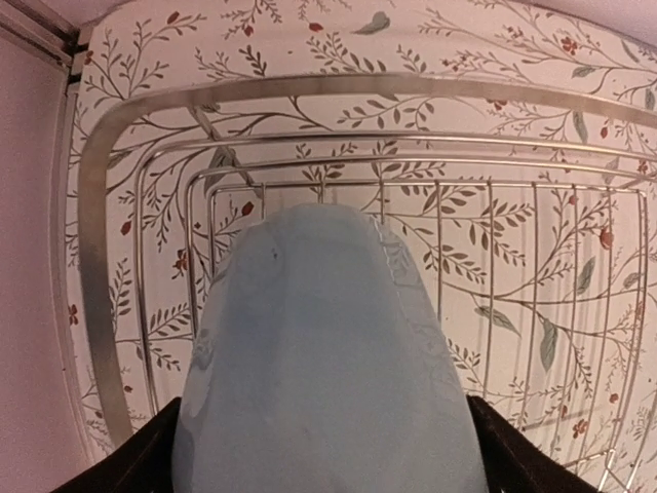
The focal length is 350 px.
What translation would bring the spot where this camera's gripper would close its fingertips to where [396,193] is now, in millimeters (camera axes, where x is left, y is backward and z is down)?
(-41, -105, -80)

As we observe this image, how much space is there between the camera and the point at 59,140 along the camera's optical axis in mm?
226

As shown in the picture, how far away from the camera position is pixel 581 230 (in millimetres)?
195

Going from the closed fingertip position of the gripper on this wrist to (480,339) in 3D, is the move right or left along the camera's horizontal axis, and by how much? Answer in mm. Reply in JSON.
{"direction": "right", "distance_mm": 97}

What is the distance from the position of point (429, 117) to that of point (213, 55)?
144 millimetres

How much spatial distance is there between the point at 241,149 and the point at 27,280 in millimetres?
214

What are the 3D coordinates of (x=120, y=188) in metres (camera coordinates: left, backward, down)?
(0.135, -0.203, -0.035)

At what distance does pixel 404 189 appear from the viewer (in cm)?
19.8

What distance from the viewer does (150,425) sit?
0.073 meters

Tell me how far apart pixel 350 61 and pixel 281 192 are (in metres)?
0.093

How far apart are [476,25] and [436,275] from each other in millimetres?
172

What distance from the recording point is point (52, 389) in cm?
21.0

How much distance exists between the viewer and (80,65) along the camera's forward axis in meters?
0.217

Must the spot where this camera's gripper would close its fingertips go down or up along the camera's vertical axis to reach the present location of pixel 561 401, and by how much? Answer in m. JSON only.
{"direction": "down", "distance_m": 0.065}

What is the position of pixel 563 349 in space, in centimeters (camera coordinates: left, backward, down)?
(-16.6, -19.8, 7.5)

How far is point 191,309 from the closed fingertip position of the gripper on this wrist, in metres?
0.139

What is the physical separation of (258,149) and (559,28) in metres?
0.243

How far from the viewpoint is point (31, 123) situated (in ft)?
0.704

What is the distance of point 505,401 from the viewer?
200 mm

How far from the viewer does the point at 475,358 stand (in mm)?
200

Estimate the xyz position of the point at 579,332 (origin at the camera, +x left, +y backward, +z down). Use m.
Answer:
(-0.180, -0.197, 0.064)

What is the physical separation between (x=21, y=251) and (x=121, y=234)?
115mm
